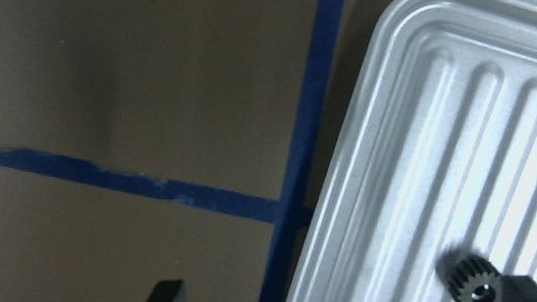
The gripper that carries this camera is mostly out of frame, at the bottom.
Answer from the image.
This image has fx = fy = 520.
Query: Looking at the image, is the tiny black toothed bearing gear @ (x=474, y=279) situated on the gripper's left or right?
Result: right
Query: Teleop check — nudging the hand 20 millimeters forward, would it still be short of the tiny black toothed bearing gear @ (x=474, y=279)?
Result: yes
